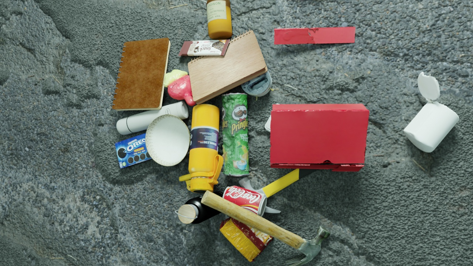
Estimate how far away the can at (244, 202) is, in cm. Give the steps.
Opposite edges: (225, 188), (265, 206)
True size across the view ≈ 11.2 cm
Size in pixels = sqrt((265 - 225)^2 + (206 - 188)^2) = 44 px
Focal length ≈ 340 px
Distance = focal length * true size / size in pixels = 340 * 11.2 / 44 = 86.5 cm
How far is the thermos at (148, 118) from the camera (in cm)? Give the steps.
Opposite edges: (116, 128), (187, 108)
True size across the view ≈ 22.0 cm
Size in pixels = sqrt((187 - 116)^2 + (128 - 108)^2) = 74 px
Distance = focal length * true size / size in pixels = 340 * 22.0 / 74 = 101.1 cm
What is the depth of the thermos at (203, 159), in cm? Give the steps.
Opposite edges: (205, 104), (205, 190)
True size across the view ≈ 22.9 cm
Size in pixels = 190 - 104 = 86 px
Distance = focal length * true size / size in pixels = 340 * 22.9 / 86 = 90.5 cm
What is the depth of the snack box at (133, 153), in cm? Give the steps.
Opposite edges: (117, 156), (146, 146)
True size across the view ≈ 9.2 cm
Size in pixels = sqrt((146 - 117)^2 + (156 - 146)^2) = 31 px
Distance = focal length * true size / size in pixels = 340 * 9.2 / 31 = 100.9 cm
